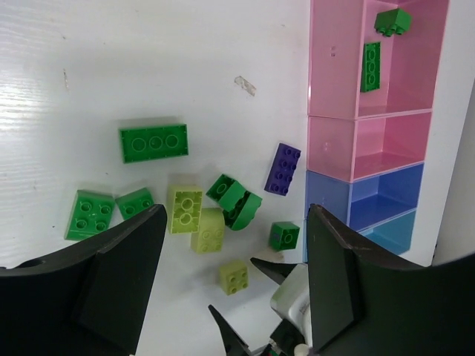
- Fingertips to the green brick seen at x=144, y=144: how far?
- about 15.7 centimeters
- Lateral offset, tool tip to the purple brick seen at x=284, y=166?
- 6.4 centimeters to the right
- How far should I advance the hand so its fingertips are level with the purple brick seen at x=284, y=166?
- about 16.7 centimeters
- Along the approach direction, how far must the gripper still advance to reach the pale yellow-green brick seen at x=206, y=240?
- about 7.3 centimeters
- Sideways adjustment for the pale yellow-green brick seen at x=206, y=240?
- 2.9 centimeters to the left
